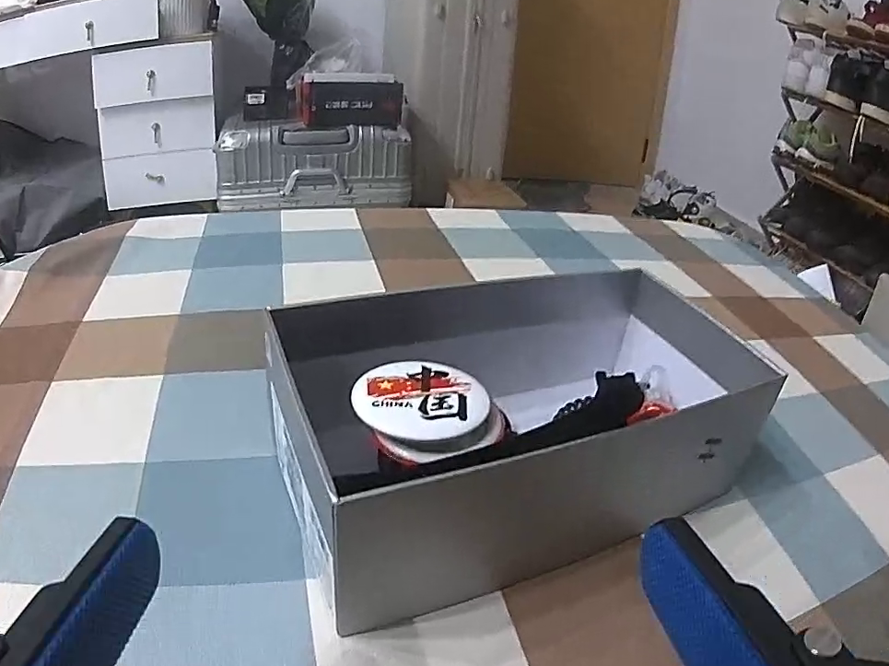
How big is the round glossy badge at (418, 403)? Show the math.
Physical size ≈ 4.2 cm
Edge pixels: (351, 403), (491, 403)
Size in the image = 491 − 351 = 140 px
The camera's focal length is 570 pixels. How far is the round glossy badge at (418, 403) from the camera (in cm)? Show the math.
Distance = focal length × physical size ÷ size in the image = 570 × 4.2 ÷ 140 = 17.1 cm
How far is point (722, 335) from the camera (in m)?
0.217
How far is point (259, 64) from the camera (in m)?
1.648
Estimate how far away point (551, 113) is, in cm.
198.1
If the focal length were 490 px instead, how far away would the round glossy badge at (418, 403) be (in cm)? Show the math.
Distance = focal length × physical size ÷ size in the image = 490 × 4.2 ÷ 140 = 14.7 cm
